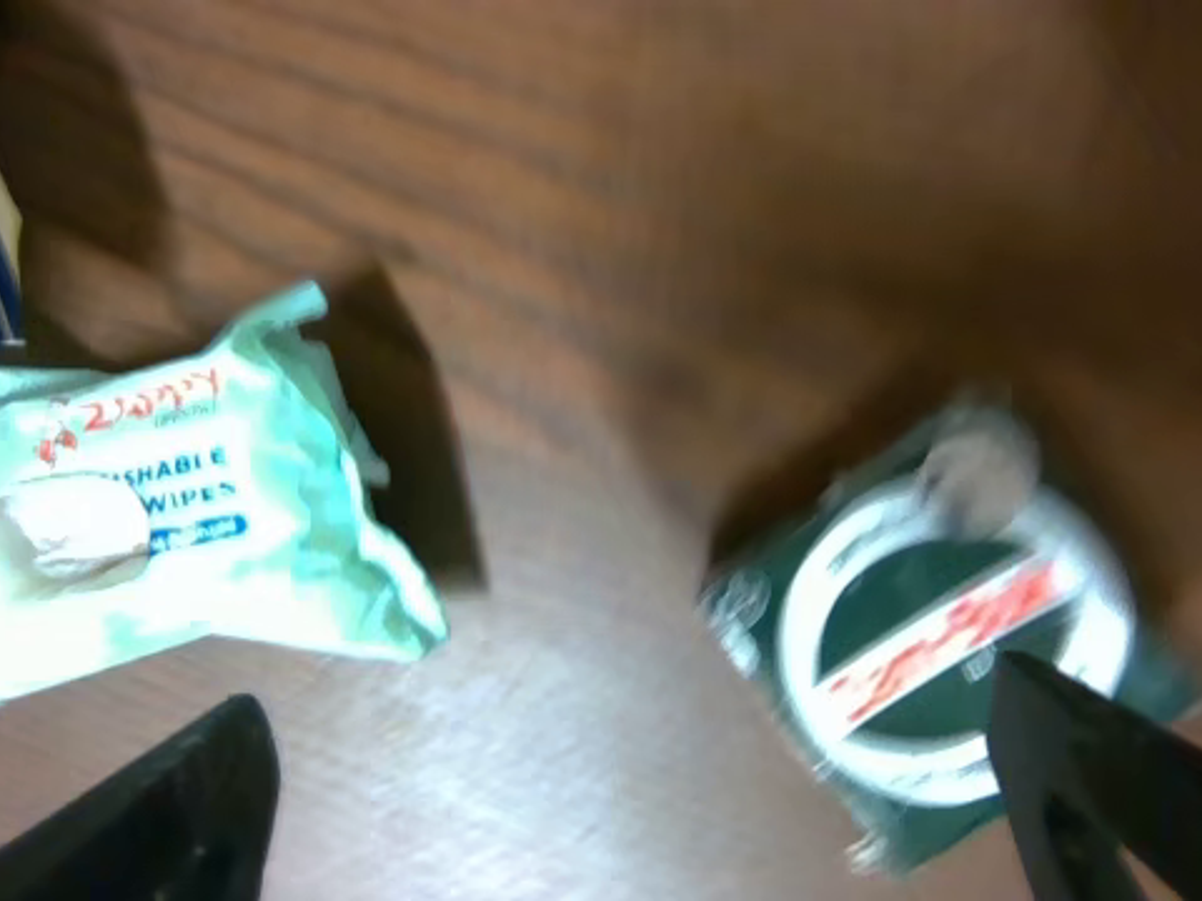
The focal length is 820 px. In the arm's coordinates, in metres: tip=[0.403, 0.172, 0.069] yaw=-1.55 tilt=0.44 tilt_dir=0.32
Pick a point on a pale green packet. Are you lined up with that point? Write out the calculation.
Pale green packet: at (51, 579)
Where the gripper would land: (655, 611)
Error right in the picture ≈ -0.111 m
Error up in the picture ≈ 0.009 m
Picture right, in the arm's axes = (cos(yaw), sin(yaw)) = (cos(-1.55), sin(-1.55)) = (0.021, -1.000)
Picture up, in the arm's axes = (-sin(yaw), cos(yaw)) = (1.000, 0.021)
Move = error right · picture right + error up · picture up = -0.111 · (0.021, -1.000) + 0.009 · (1.000, 0.021) = (0.007, 0.111) m
Target = tip + move = (0.403, 0.172) + (0.007, 0.111) = (0.410, 0.283) m
Distance to move = √(0.007² + 0.111²) = 0.111 m
Lined up (within 0.02 m)? 0.111 ≥ 0.02, so no
